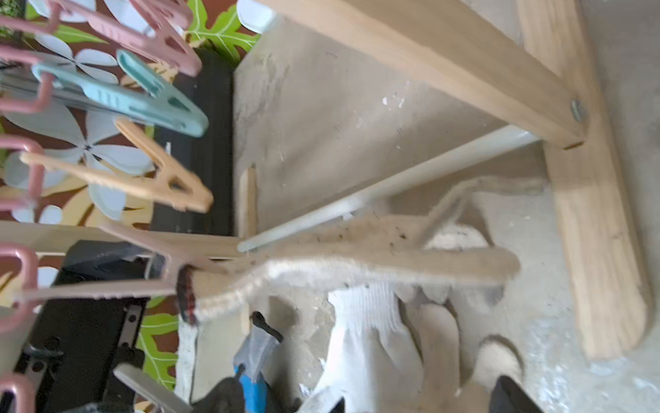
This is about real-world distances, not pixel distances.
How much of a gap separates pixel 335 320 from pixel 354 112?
0.635 feet

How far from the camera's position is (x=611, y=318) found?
14.6 centimetres

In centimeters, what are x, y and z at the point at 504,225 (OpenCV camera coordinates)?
(11.1, 1.1, 20.3)

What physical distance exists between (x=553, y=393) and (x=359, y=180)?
213 mm

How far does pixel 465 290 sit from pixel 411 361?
67 millimetres

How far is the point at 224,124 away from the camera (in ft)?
1.985

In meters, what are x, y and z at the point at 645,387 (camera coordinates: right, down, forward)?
(0.146, 0.078, 0.142)

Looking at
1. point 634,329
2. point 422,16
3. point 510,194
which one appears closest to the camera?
point 422,16

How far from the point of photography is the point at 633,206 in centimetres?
15.1

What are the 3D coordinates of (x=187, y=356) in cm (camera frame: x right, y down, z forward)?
(-26.7, 26.7, 67.5)

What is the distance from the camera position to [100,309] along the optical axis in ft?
0.864

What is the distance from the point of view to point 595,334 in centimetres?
15.0

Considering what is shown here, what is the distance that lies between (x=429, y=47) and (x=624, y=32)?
0.142 metres

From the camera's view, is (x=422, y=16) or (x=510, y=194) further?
(x=510, y=194)

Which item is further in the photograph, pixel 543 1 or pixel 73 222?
pixel 73 222

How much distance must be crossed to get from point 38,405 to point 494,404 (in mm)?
268

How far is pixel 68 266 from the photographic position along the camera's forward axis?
25.3cm

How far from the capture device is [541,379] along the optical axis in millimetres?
178

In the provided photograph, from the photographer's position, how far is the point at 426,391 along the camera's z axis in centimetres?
22.9

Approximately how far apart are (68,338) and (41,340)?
0.014 m

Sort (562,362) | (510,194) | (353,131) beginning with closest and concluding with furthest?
(562,362) < (510,194) < (353,131)

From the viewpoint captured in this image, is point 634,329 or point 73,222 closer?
point 634,329

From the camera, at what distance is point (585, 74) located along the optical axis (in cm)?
16.3
